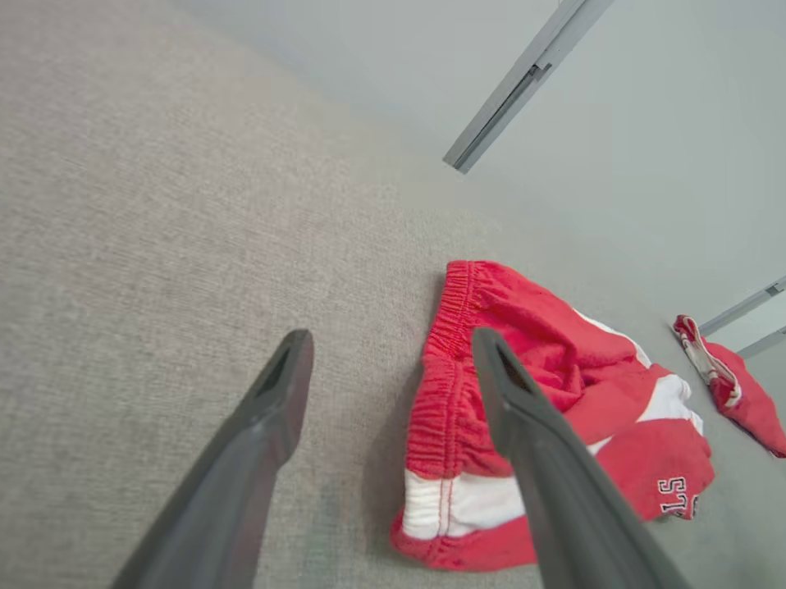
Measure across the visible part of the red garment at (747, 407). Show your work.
Physical size ~ 24.6 cm
Endpoints: (679, 316), (784, 457)
Size in the image = sqrt((784 - 679)**2 + (457 - 316)**2) = 176 px
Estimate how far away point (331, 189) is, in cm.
26.9
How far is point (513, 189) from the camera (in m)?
0.857
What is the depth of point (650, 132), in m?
0.781
